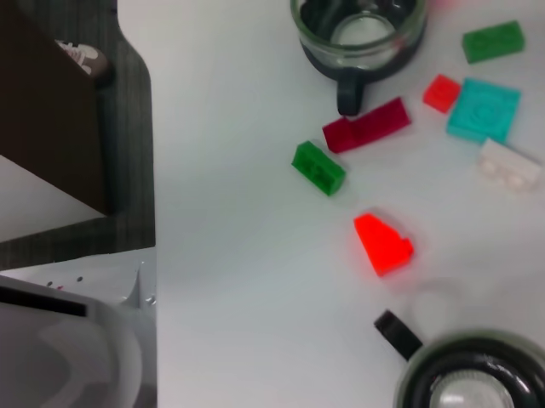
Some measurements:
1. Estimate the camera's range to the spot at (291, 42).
approximately 0.339 meters
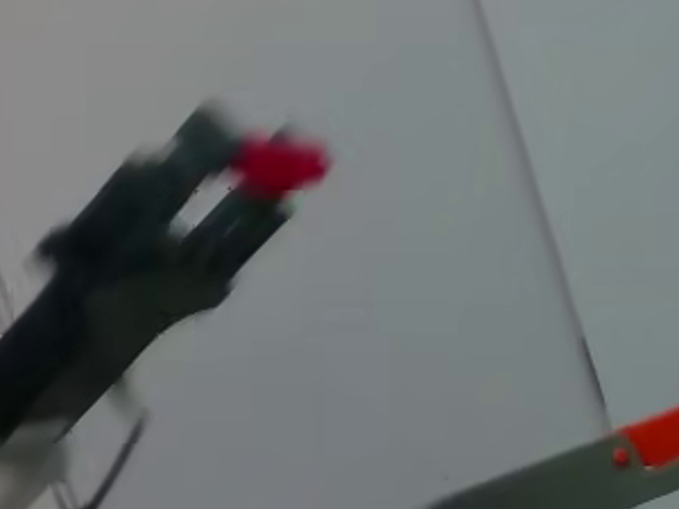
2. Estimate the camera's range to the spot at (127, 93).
approximately 0.909 meters
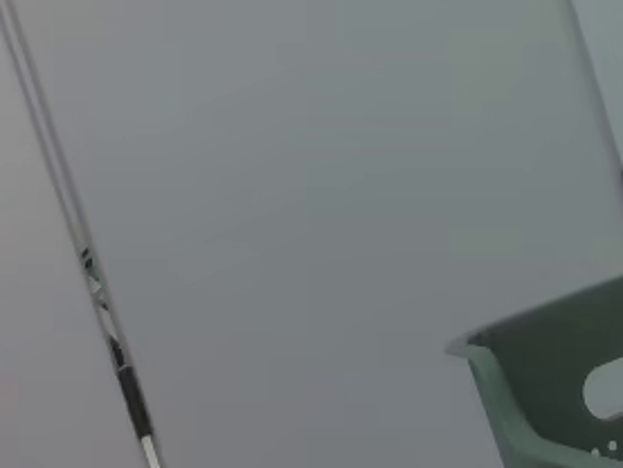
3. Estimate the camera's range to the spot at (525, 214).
approximately 0.943 meters
